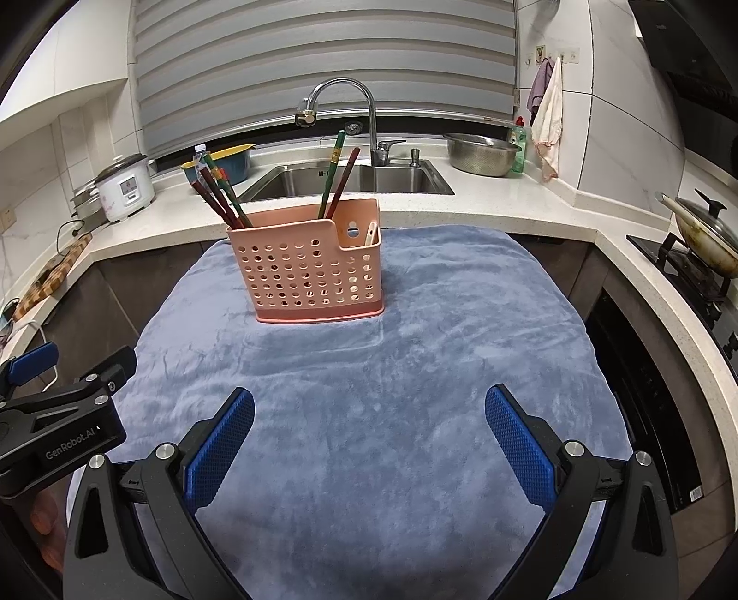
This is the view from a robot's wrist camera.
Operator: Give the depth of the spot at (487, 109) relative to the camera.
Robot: roughly 864 mm
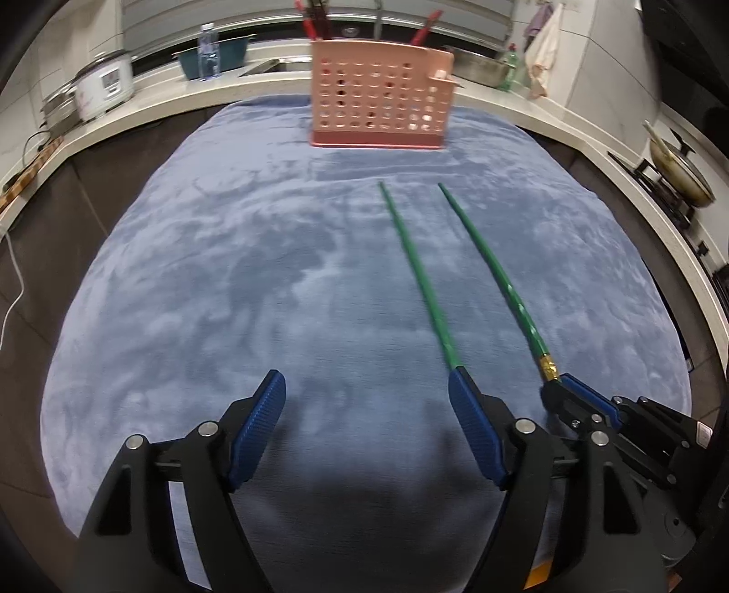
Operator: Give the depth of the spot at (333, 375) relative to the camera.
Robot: roughly 151 mm
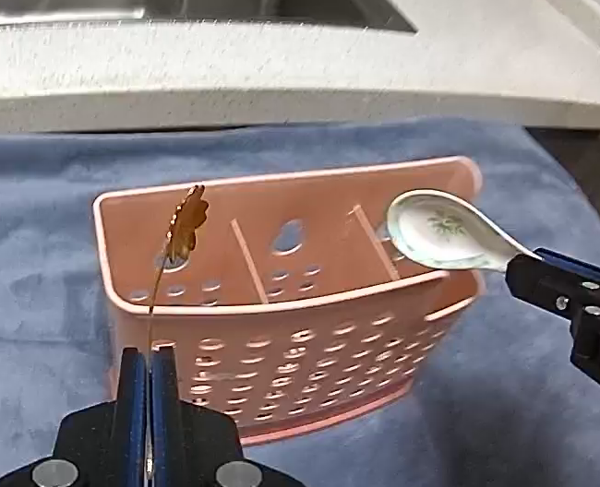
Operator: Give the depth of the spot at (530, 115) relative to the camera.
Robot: roughly 603 mm
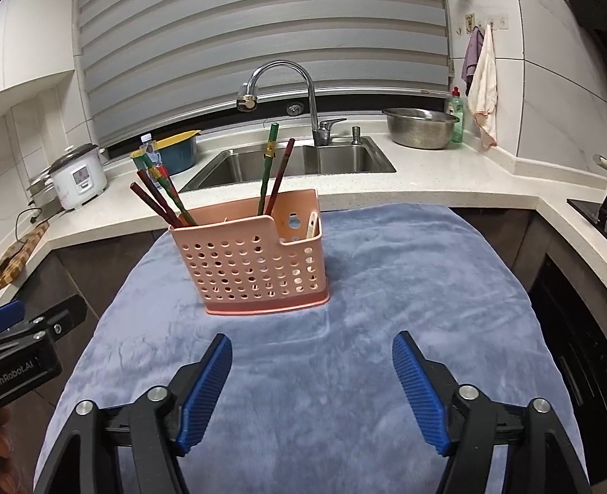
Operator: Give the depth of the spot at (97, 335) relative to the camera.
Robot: roughly 368 mm
